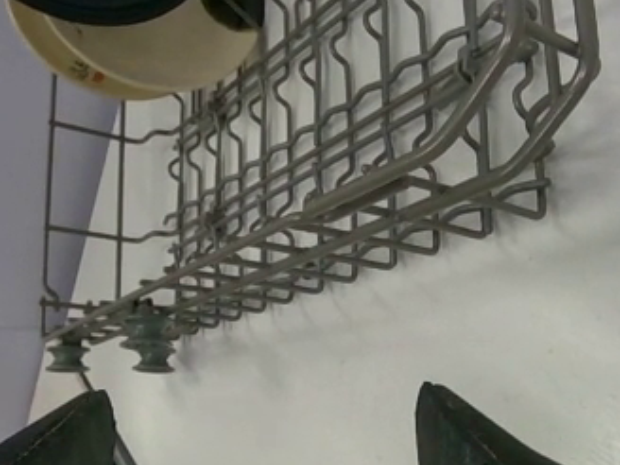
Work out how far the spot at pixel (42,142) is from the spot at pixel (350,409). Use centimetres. 48
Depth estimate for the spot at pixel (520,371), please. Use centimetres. 29
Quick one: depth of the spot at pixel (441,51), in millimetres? 359
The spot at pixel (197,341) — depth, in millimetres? 517
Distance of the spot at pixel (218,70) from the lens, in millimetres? 495
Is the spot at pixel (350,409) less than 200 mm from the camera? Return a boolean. False
